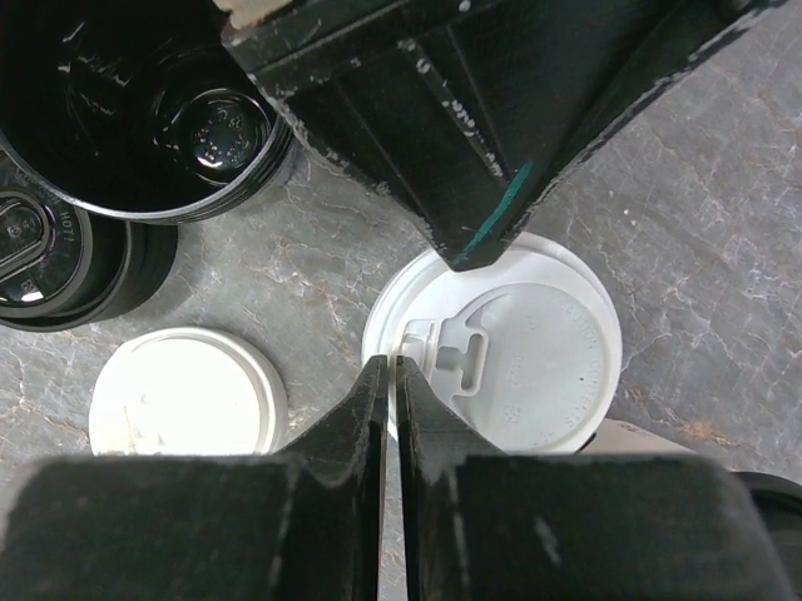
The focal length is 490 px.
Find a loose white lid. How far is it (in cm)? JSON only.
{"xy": [188, 395], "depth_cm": 23.3}
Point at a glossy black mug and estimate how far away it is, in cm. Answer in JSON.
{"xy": [138, 113], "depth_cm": 20.1}
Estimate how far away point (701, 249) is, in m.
0.275
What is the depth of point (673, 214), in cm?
27.1
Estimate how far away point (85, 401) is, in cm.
25.1
